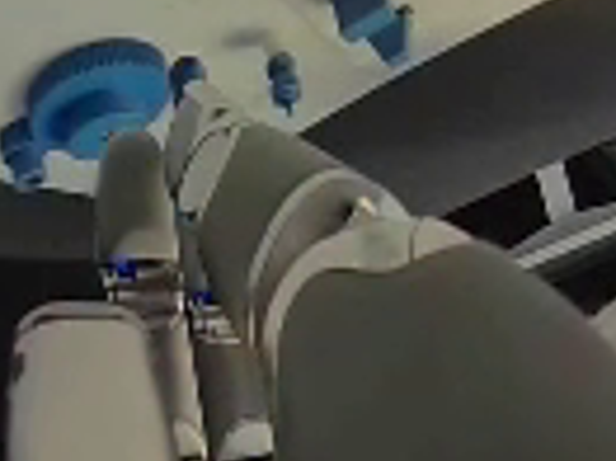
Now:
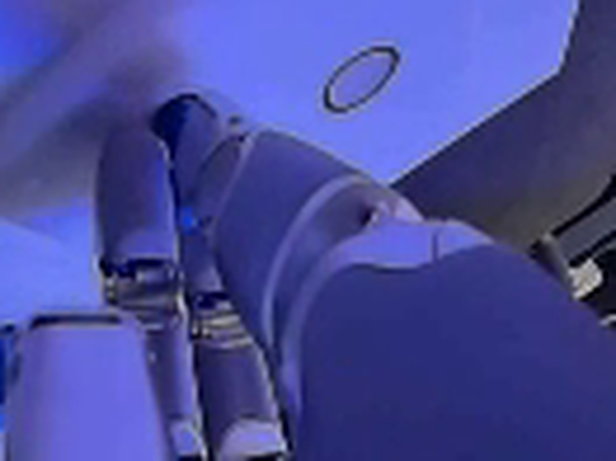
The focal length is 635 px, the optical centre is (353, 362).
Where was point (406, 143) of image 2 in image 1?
out of view
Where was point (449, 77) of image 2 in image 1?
out of view
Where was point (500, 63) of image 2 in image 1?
out of view
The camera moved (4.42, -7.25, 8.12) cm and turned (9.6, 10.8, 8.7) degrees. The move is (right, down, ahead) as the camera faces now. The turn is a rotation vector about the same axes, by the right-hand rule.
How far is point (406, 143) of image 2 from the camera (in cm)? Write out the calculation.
Same point in image 1: out of view, so can't triangulate
Depth ≈ 22.2 cm
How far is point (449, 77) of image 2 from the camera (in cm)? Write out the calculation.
Same point in image 1: out of view, so can't triangulate
Depth ≈ 19.6 cm
